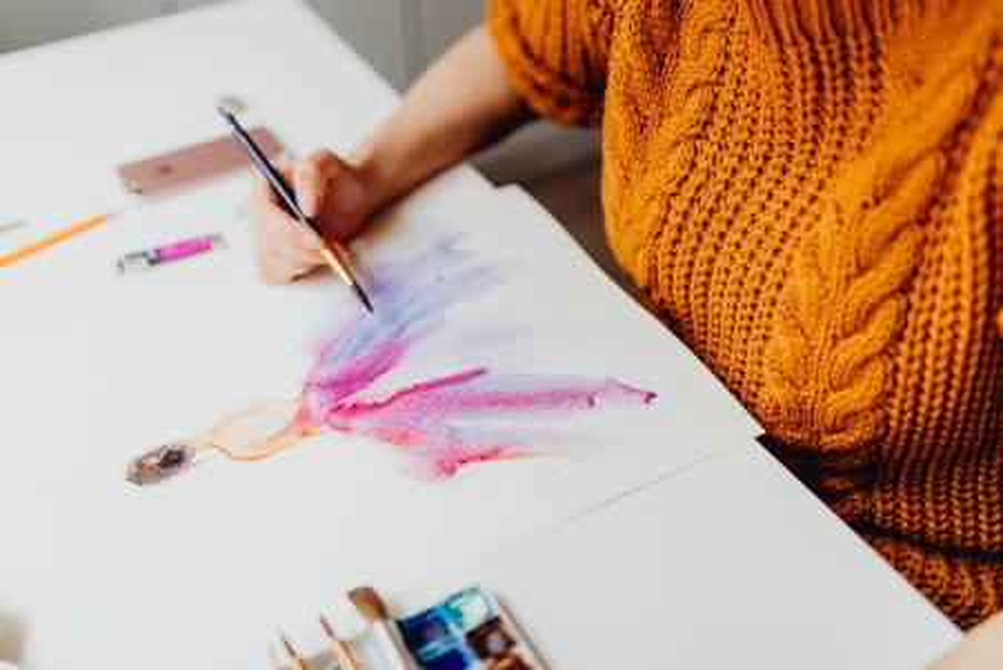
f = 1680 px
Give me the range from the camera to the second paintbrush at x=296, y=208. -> The depth is 4.1 ft.
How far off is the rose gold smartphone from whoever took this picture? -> Maybe 4.4 ft.
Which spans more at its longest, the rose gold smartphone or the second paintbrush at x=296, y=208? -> bigger is the second paintbrush
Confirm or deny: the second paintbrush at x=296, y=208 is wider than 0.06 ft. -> No
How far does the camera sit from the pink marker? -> 4.1 ft, roughly.
